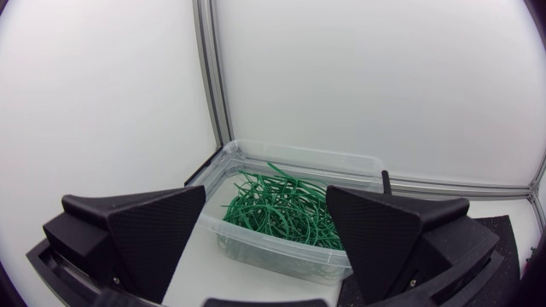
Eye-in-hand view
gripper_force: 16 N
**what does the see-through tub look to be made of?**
Clear plastic

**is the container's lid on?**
No, it's open.

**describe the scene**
A clear, open container holding a tangle of thin green strips sits between two black gripper fingers. Behind it are plain white panels joined by grey metal framing. A dark mat-like surface shows on the right.

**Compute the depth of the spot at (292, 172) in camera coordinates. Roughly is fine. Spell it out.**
Fourteen inches.

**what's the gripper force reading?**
16 N

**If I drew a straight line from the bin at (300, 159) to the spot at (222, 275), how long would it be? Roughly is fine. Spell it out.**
Ten inches.

